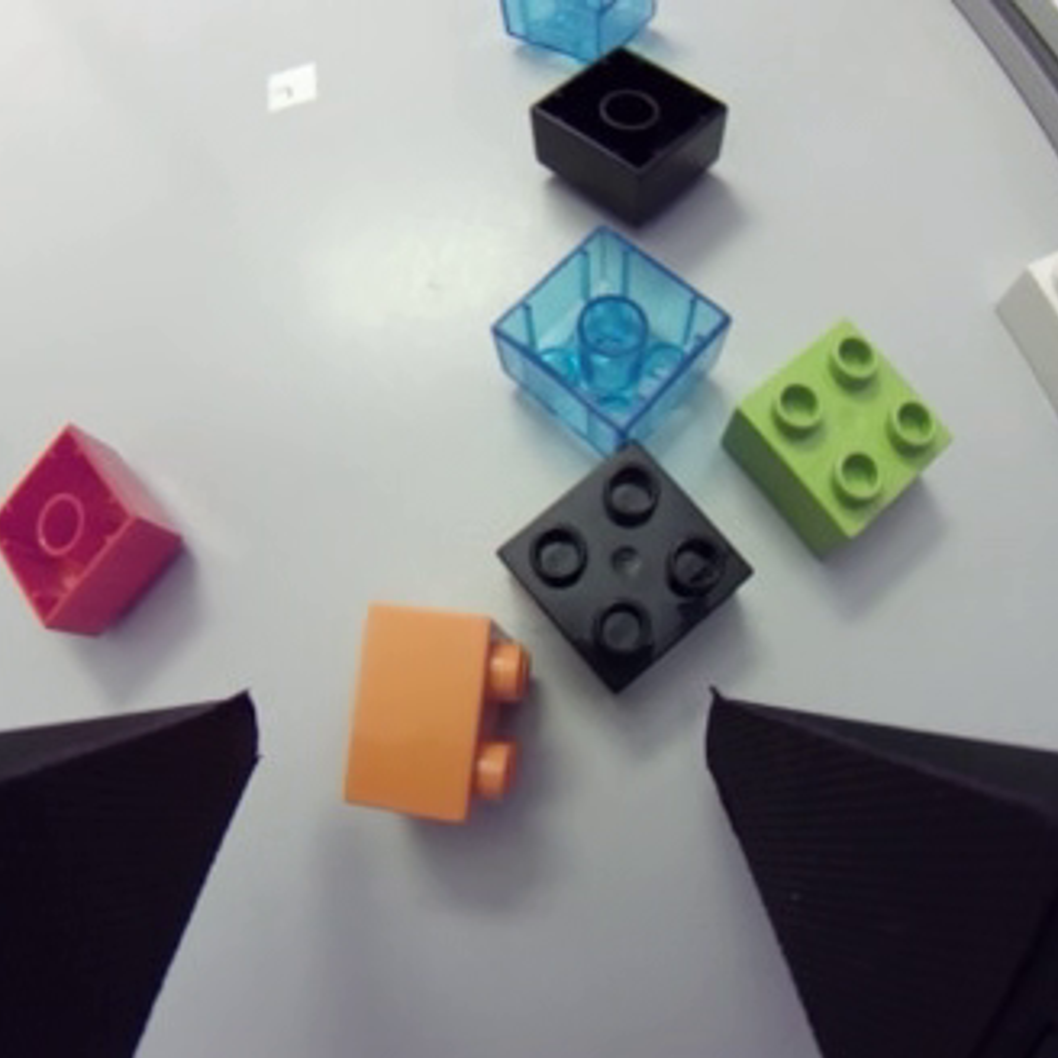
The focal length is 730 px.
Question: Does the orange duplo brick at (440, 666) measure less than 1 cm from side to side?
Answer: no

Question: What is the true length of the orange duplo brick at (440, 666), not its size in pixels? Measure in centimeters.
Answer: 3.1

Question: what is distance of the lime-green brick at (837, 433) to the camera
Measure in centimeters.
Answer: 11.9

Question: For this image, determine the depth of the orange duplo brick at (440, 666). Measure in centimeters.
Answer: 10.7

